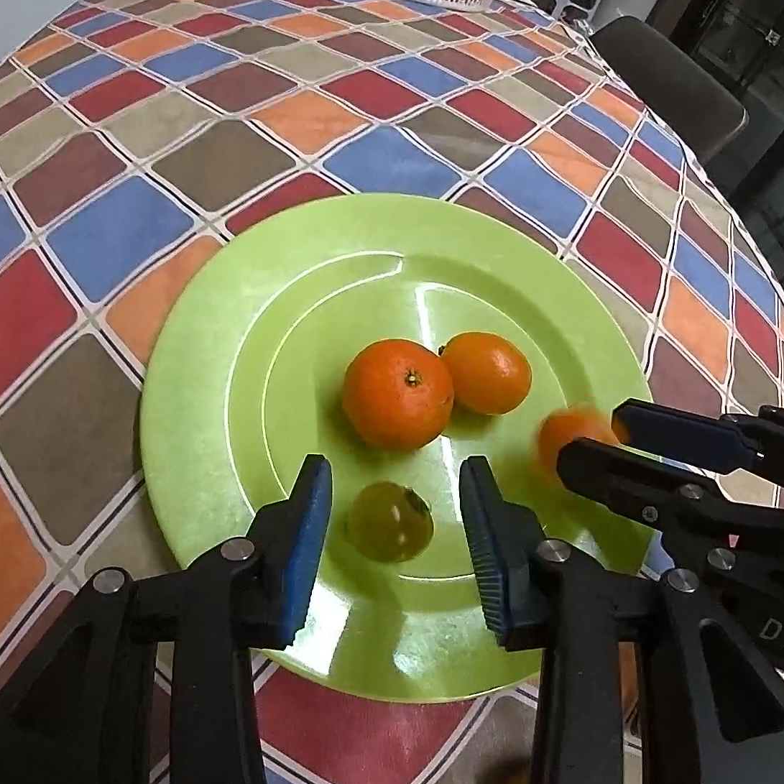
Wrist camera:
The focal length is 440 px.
**How much jaw opening does the green tomato require (cm)? Format: JSON**
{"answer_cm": 2.7}

**Estimate depth: the green tomato. (Unit: cm) Format: JSON**
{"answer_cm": 12.8}

**How far away does the green plate sit from the point where this was shot (cm)? Format: JSON**
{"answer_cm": 14.7}

